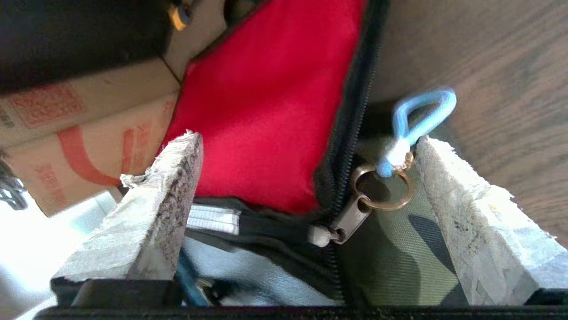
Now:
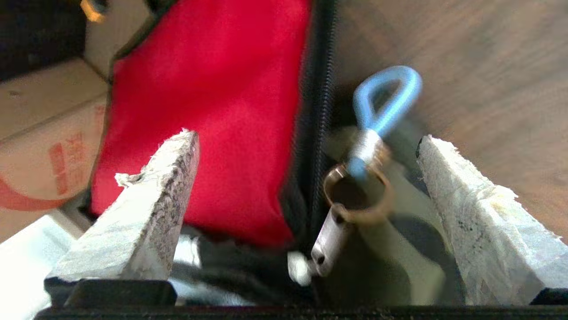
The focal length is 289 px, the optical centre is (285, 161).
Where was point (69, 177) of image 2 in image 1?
[133, 159]
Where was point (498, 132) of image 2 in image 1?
[536, 164]
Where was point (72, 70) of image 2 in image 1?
[152, 68]
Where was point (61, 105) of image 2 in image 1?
[139, 96]
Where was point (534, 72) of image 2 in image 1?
out of view
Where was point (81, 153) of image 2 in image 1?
[146, 140]
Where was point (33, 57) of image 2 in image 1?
[127, 54]
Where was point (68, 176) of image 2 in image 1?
[133, 158]
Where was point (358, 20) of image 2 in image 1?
[407, 46]
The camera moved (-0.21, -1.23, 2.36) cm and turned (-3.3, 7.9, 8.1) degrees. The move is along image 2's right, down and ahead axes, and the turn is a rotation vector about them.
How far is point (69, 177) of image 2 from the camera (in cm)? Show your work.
Match in image 1: (133, 159)
Lens distortion: small
Without the rotation = (133, 159) rotated by (3.3, -7.9, -8.1) degrees = (78, 168)
Parallax in x = 78 - 69 = 9 px, too small to triangulate
Depth ≈ 45.1 cm
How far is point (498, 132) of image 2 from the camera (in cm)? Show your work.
Match in image 1: (536, 164)
Lens distortion: small
Without the rotation = (536, 164) rotated by (3.3, -7.9, -8.1) degrees = (471, 118)
Parallax in x = 471 - 498 = -27 px
Pixels from centre = 471 - 285 = 186 px
Depth = (focal length · move right - pixels from centre · move ahead) / parallax = (289 · (-0.21) - 186 · 2.36) / (-27) = (-60.69 - 438.96) / (-27) = -499.65 / (-27) = 18.5 cm
